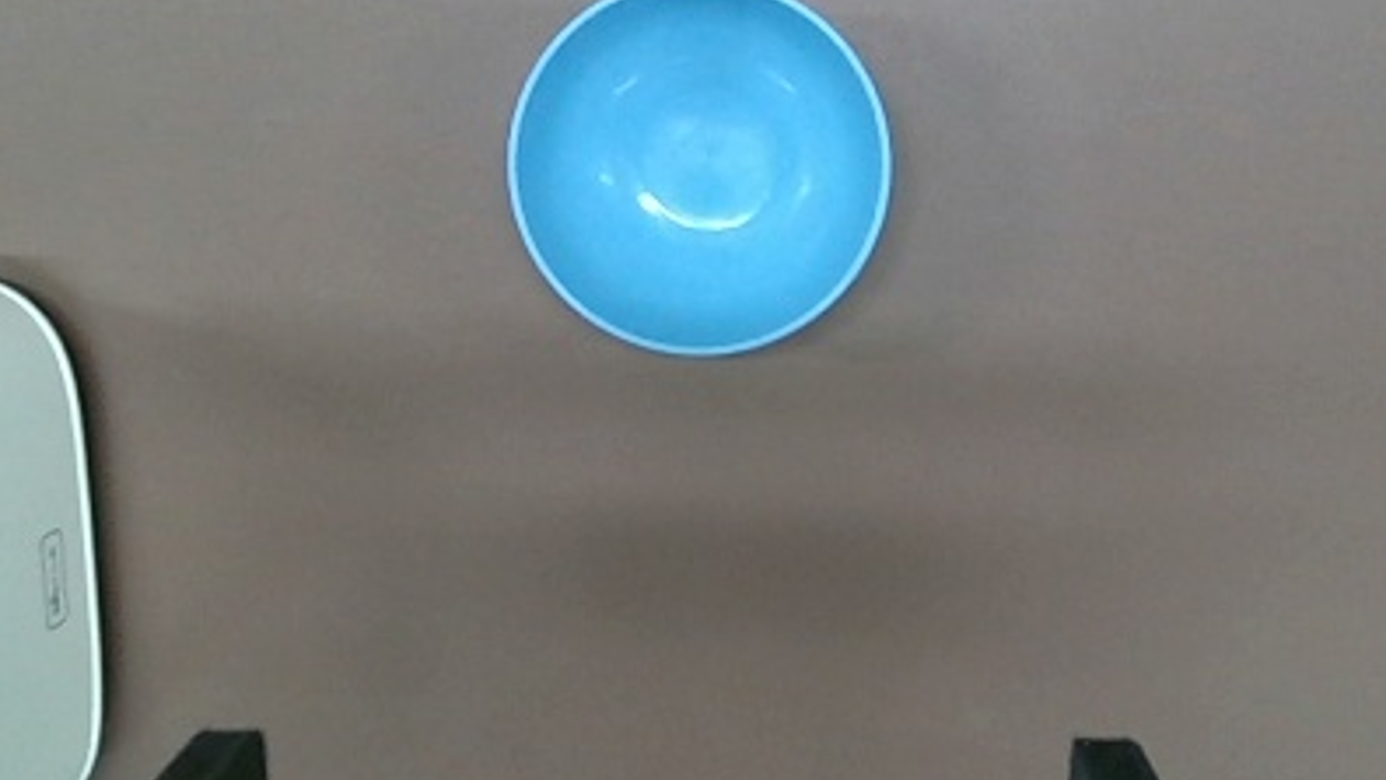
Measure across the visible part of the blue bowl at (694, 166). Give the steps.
Actual span ≈ 13.6 cm
Opposite edges: (509, 166), (890, 166)
Span in pixels = 890 - 509 = 381 px
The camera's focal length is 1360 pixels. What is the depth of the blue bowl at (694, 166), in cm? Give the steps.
Distance from the camera = focal length × actual span / span in pixels = 1360 × 13.6 / 381 = 48.5 cm
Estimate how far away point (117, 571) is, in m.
0.56
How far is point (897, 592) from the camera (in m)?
0.55
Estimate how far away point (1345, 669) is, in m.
0.55
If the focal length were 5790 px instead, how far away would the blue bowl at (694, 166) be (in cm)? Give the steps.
Distance from the camera = focal length × actual span / span in pixels = 5790 × 13.6 / 381 = 206.7 cm
